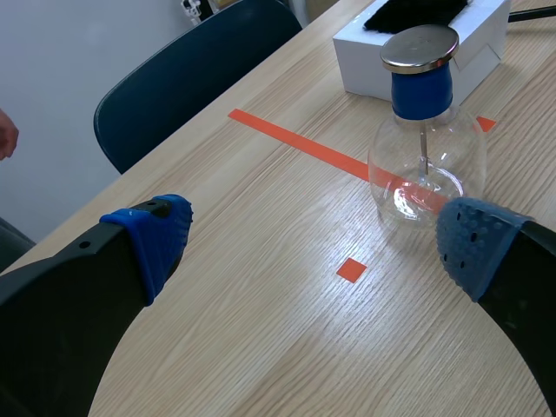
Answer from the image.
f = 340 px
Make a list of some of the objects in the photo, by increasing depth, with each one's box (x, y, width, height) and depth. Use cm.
clear glass jar: [368, 106, 118, 122], 25.6 cm
orange tape: [228, 109, 219, 104], 26.9 cm
orange tape: [337, 258, 30, 25], 30.8 cm
white cardboard box: [334, 0, 176, 105], 34.2 cm
orange tape: [477, 116, 19, 17], 35.9 cm
dark blue chair: [94, 0, 207, 173], 59.9 cm

